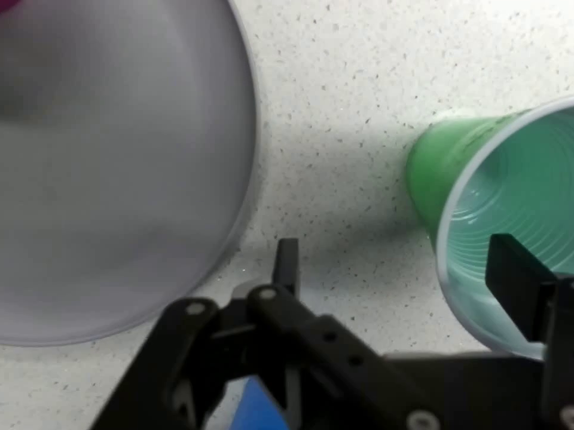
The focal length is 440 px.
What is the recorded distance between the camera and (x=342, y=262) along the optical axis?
0.265 metres

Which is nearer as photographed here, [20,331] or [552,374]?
[552,374]

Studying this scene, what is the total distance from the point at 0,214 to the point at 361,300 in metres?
0.215

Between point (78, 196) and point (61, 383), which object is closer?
point (78, 196)

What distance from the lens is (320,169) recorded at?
0.815ft

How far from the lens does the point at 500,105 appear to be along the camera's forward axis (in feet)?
0.771

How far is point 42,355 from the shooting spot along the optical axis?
0.288 meters

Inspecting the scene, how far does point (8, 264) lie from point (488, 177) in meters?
0.277

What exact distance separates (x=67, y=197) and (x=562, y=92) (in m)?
0.282

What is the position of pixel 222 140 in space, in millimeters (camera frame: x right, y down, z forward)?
(-35, -41, 239)

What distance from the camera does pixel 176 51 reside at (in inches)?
8.99

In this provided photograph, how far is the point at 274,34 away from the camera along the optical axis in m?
0.228

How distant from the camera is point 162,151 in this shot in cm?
24.4

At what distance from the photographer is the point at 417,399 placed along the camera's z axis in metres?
0.073

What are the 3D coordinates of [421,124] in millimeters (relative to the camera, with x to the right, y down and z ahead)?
(75, -51, 239)

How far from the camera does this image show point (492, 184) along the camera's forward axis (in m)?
0.227

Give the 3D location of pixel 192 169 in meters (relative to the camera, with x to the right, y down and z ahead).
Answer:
(-0.052, -0.025, 0.245)

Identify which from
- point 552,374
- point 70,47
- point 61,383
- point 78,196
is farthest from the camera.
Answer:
point 61,383

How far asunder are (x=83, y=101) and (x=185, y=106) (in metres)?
0.054

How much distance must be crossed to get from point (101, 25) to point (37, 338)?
18.4 cm

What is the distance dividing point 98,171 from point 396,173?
0.546ft

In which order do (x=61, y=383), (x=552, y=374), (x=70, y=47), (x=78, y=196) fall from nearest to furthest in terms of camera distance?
(x=552, y=374) → (x=70, y=47) → (x=78, y=196) → (x=61, y=383)

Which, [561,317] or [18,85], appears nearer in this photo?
[561,317]
